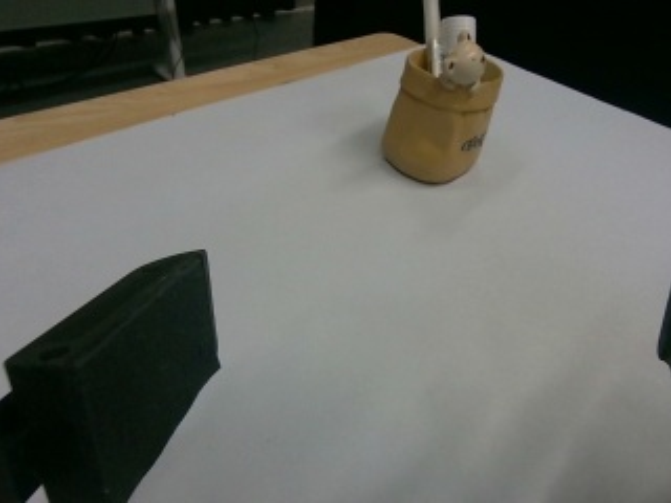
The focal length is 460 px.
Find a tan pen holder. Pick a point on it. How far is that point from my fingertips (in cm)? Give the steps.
Where the fingertips would meet: pixel (435, 277), depth ~ 11.2 cm
Tan pen holder: pixel (439, 120), depth ~ 31.3 cm
Ahead = object depth - fingertip depth = 31.3 - 11.2 = 20.1 cm
Right of the fingertips ~ 2.2 cm
Down from the fingertips ~ -9.6 cm
Total distance = sqrt(ahead**2 + right**2 + down**2) = sqrt(20.1**2 + 2.2**2 + (-9.6)**2) = 22.4 cm
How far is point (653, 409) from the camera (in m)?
0.23
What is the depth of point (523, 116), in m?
0.47
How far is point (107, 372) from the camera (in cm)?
6.2
